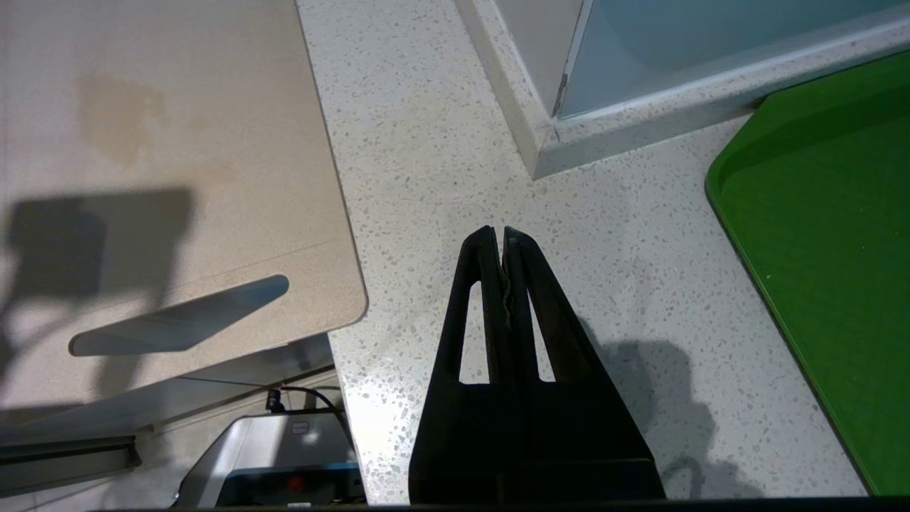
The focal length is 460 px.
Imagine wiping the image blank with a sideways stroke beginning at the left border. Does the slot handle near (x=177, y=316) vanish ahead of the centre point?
yes
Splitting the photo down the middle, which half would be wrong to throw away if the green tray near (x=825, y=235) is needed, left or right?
right
